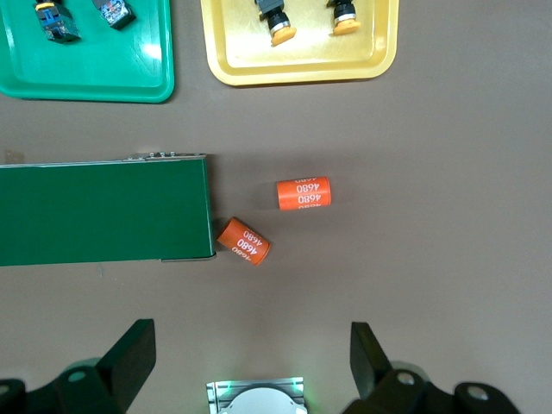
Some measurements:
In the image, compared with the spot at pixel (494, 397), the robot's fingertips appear higher.
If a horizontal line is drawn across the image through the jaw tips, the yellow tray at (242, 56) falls above it.
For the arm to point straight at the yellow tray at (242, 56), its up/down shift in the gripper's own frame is 24.3 centimetres up.
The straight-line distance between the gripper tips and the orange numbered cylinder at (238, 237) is 37.6 centimetres.
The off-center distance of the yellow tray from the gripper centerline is 3.8 centimetres left.
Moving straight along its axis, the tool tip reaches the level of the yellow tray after 35.3 centimetres.
